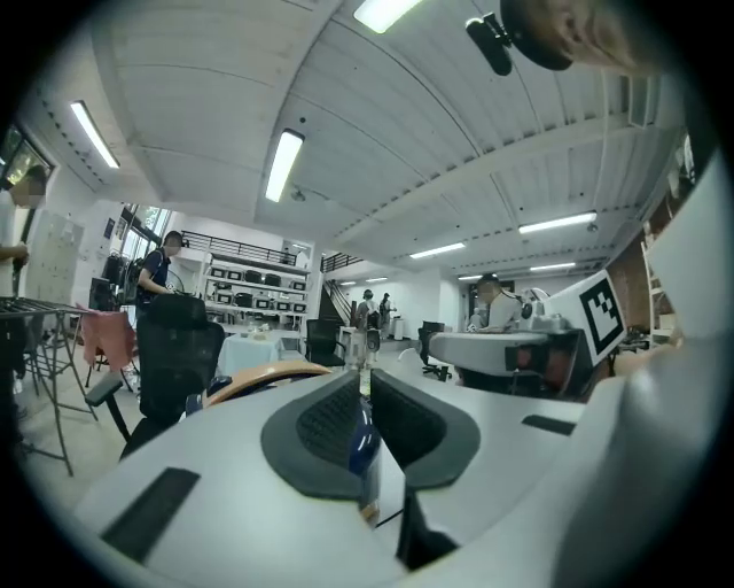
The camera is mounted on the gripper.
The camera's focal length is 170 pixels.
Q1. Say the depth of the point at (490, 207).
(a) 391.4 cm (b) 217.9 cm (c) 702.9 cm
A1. (b)

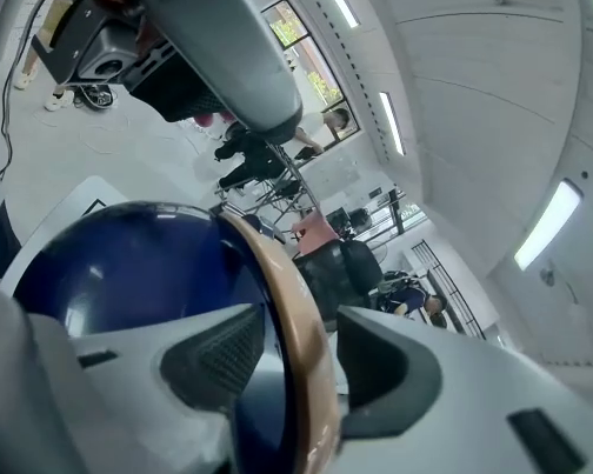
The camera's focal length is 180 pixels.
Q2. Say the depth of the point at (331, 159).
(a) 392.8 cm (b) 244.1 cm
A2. (a)

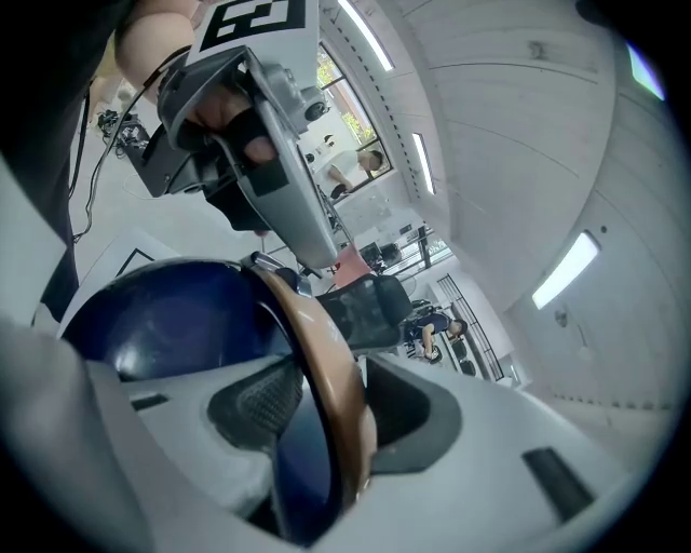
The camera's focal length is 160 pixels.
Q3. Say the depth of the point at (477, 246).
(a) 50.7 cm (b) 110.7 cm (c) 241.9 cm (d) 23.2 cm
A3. (c)

